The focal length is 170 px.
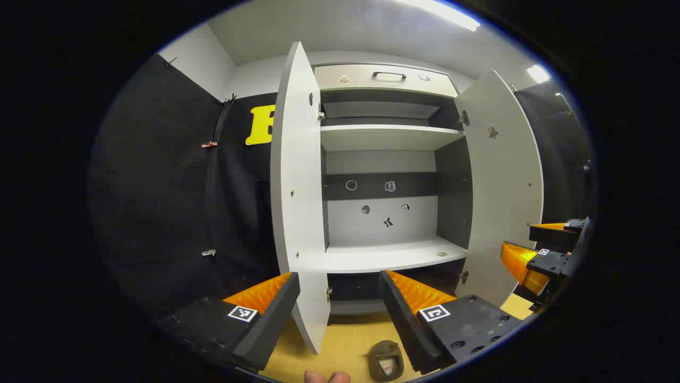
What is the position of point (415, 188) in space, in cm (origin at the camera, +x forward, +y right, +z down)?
(70.6, 33.4, -2.9)

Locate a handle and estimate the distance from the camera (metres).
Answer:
(389,73), 0.465 metres

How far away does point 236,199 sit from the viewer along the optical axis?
0.844m

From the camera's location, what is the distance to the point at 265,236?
0.869 m

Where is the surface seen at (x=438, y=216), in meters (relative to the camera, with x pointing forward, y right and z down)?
(0.670, 0.443, 0.115)

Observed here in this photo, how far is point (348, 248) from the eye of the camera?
0.595 metres

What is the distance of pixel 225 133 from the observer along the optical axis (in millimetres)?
857

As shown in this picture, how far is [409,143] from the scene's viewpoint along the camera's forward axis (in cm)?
61.6

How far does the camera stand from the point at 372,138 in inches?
22.04

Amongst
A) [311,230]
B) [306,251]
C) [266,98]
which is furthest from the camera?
[266,98]

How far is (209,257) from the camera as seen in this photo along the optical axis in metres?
0.679

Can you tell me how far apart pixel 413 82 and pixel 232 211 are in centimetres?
113.4

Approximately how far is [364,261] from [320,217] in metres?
0.207

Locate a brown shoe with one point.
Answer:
[386, 360]

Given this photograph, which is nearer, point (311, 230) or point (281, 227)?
point (281, 227)

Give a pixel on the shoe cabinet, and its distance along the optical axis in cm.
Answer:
[390,255], 49.6 cm

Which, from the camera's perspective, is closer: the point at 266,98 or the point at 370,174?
the point at 370,174

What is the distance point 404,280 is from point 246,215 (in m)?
0.944

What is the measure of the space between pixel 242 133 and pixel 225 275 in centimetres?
99.9

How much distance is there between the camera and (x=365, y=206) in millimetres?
706
